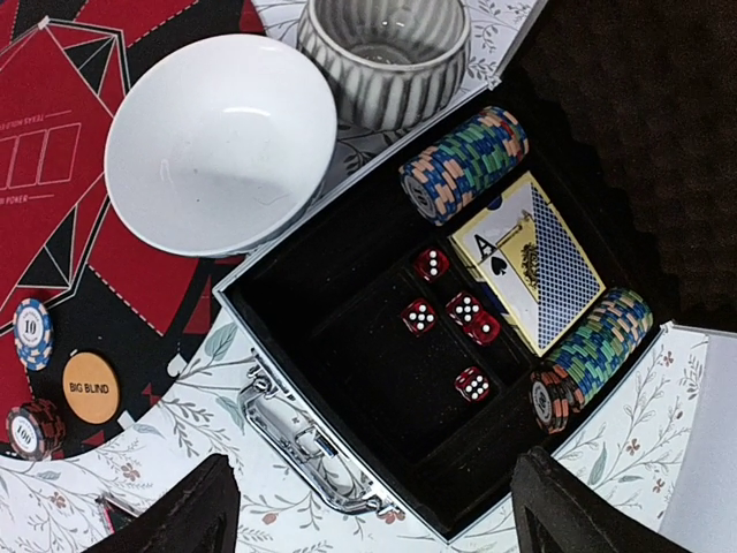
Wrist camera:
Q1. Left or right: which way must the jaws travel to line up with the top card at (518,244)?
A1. right

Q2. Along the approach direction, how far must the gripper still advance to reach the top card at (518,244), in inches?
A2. about 5.4 in

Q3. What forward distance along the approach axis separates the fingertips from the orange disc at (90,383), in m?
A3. about 0.096 m

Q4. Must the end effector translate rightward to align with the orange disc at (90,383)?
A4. nope

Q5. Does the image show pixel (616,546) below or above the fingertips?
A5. below

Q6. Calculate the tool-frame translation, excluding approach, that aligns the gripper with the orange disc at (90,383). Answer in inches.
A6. left 7.3 in, down 2.6 in

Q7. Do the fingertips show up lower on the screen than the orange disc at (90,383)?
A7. yep

